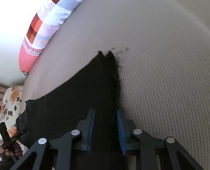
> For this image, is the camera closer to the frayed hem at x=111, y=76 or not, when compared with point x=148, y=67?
no
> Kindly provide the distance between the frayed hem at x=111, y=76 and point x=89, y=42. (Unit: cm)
10.8cm
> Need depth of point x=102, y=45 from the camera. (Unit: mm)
180mm
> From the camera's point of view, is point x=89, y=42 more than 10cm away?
yes
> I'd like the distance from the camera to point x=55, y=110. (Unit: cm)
22.9cm
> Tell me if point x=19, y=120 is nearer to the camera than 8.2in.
no
